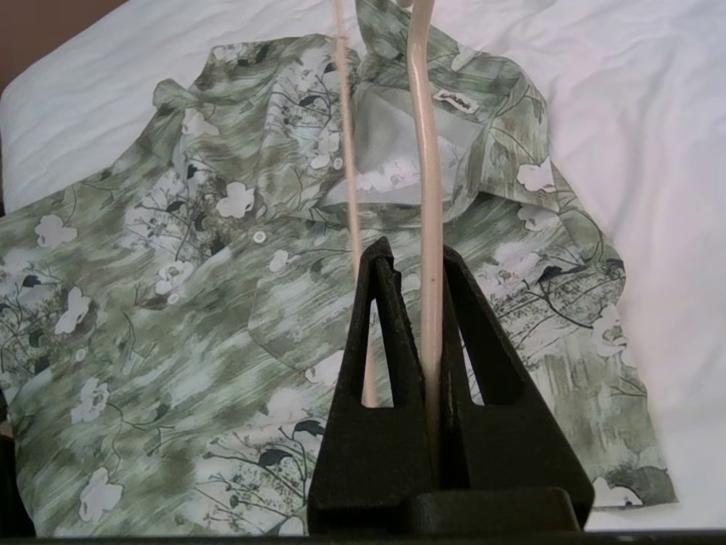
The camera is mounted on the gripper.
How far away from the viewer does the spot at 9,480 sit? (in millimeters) ~442 millimeters
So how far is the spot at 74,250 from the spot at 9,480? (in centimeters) ~23.9 centimeters
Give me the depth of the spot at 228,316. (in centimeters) ~43.4 centimeters
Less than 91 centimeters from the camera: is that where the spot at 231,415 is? Yes
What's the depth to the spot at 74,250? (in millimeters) ~553 millimeters
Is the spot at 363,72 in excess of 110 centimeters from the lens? No
